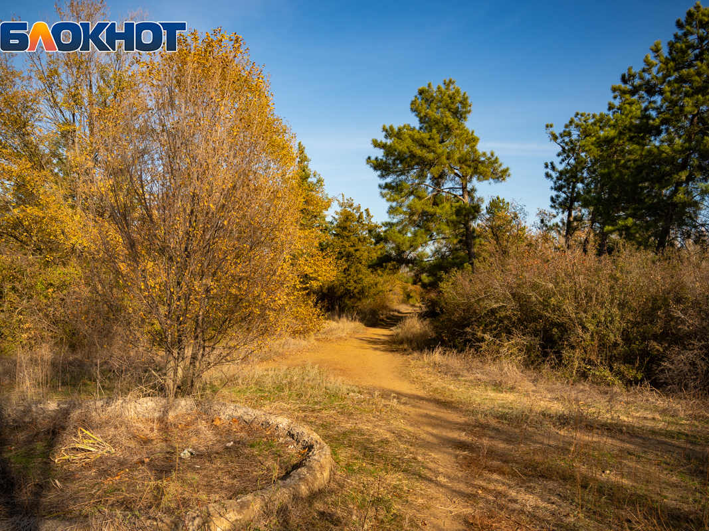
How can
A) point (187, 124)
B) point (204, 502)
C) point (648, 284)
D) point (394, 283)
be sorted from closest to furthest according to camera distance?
point (204, 502) < point (187, 124) < point (648, 284) < point (394, 283)

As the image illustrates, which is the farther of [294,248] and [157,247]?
[294,248]

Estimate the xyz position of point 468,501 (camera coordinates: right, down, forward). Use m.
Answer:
(1.13, 2.33, 3.96)

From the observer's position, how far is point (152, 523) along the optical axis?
2947mm

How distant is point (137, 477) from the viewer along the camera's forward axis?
12.8 ft

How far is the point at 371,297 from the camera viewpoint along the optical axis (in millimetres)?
23481

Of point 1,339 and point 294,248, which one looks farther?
point 1,339

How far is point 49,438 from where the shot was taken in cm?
477

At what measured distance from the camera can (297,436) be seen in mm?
4934

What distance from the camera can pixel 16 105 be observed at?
39.8 feet

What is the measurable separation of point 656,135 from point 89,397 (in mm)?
18759

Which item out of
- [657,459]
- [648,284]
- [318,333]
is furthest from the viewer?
[318,333]

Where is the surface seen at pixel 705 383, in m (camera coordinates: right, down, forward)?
(6.45, 2.18, 7.24)

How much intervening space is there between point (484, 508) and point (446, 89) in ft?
62.1

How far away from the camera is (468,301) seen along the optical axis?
1199 centimetres

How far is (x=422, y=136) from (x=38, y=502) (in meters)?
17.8

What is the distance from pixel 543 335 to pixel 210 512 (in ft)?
31.2

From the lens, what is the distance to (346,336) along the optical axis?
731 inches

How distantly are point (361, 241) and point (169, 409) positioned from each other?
17.8 metres

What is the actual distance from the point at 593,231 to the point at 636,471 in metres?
17.5

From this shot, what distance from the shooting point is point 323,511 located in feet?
11.8

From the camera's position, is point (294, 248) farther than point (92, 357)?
No

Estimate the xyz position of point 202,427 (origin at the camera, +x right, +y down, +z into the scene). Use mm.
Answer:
(-1901, 2027, 5132)
